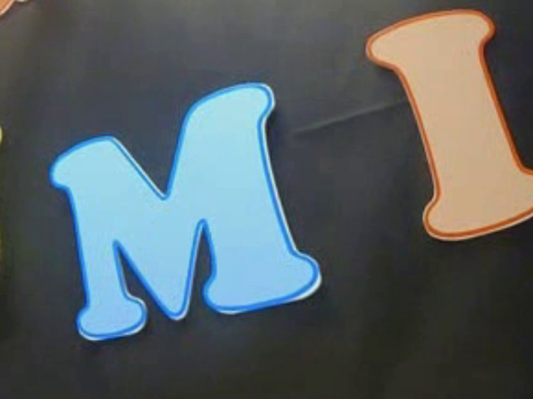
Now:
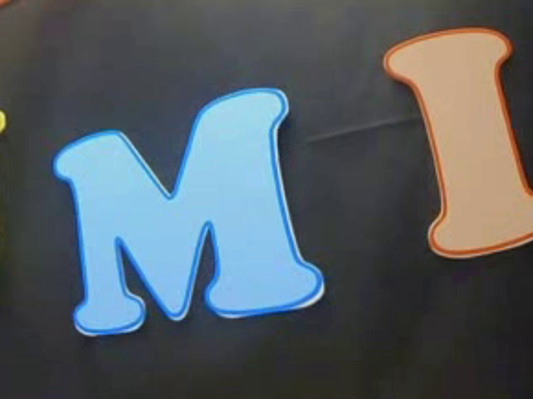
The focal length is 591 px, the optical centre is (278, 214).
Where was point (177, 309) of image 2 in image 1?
[177, 309]
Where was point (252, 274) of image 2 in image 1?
[249, 270]
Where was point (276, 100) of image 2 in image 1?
[263, 94]
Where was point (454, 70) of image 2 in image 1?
[438, 53]
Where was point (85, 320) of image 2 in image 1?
[89, 326]
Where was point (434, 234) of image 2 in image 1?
[429, 218]
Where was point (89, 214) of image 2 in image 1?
[86, 220]
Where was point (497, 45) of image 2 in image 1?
[479, 25]
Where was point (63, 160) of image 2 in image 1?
[59, 169]
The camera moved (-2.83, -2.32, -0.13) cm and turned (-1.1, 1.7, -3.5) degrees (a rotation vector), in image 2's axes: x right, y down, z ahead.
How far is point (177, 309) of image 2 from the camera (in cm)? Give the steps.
In image 1: (177, 309)
Lens distortion: too large to triangulate
Estimated depth ~ 71.3 cm
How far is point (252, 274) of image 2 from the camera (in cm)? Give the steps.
In image 1: (249, 270)
Lens distortion: too large to triangulate
Estimated depth ~ 69.8 cm
